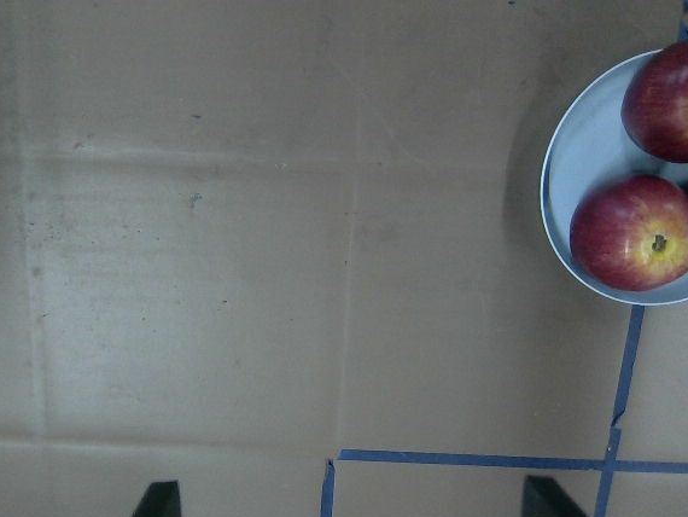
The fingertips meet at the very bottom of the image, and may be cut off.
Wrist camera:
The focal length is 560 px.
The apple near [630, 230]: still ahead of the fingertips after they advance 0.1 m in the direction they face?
Yep.
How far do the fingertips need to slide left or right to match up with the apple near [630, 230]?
195 mm right.
